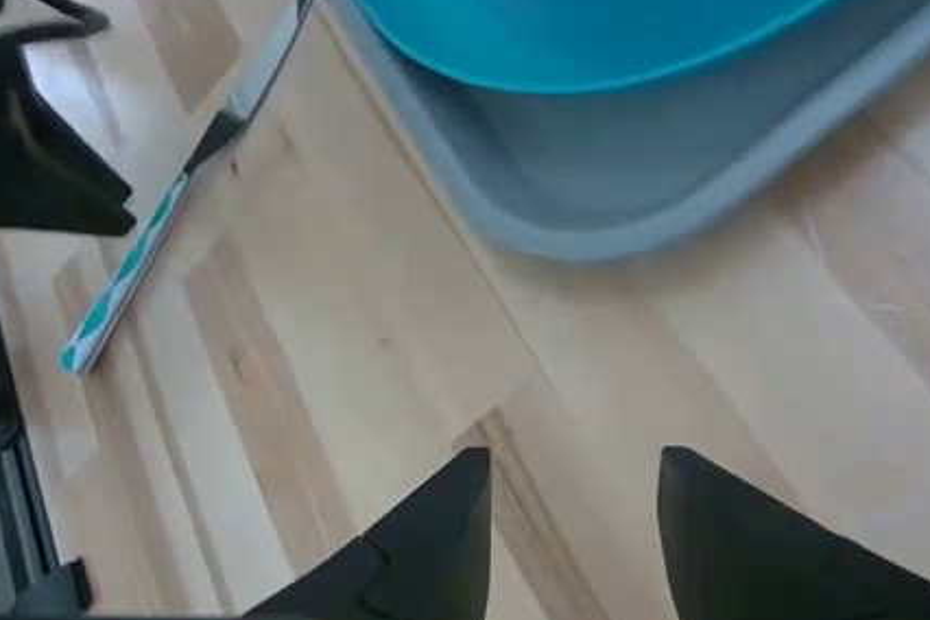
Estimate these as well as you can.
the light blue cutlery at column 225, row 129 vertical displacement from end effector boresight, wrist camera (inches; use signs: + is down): -1.4
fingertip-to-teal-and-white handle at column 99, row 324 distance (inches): 13.2
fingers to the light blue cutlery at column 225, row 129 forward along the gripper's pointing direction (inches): 10.4
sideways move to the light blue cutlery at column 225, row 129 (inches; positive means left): 5.8
